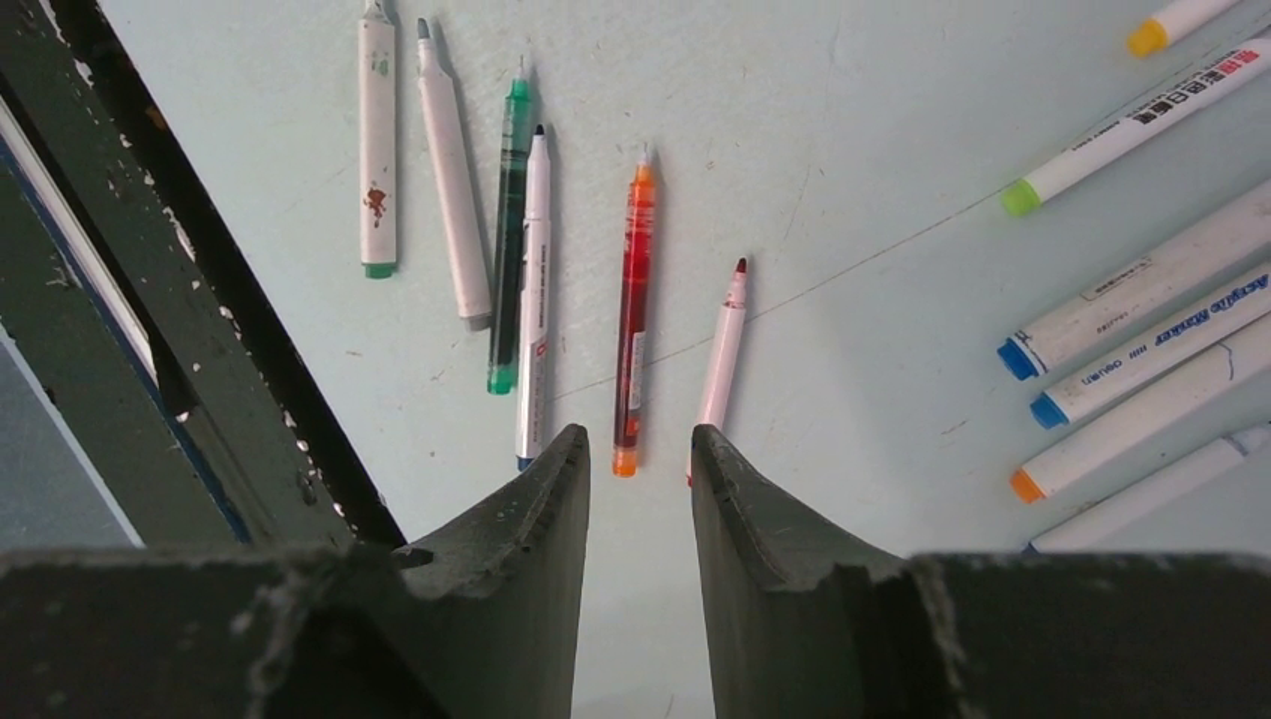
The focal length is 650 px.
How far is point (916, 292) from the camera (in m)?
0.217
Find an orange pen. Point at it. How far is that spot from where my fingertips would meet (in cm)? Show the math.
Where the fingertips would meet: pixel (637, 438), depth: about 14.9 cm
Orange pen: pixel (642, 195), depth: about 22.2 cm
Forward = object depth - fingertip depth = 22.2 - 14.9 = 7.3 cm
Right of the fingertips: about 0.1 cm
Down from the fingertips: about -7.5 cm
Straight-line distance = sqrt(forward^2 + right^2 + down^2) = sqrt(7.3^2 + 0.1^2 + (-7.5)^2) = 10.5 cm
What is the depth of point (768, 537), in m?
0.082
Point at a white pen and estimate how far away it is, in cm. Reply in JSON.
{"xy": [531, 375], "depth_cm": 24.8}
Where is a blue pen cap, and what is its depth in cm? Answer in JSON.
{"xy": [1012, 355], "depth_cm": 20.6}
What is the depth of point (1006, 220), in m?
0.205
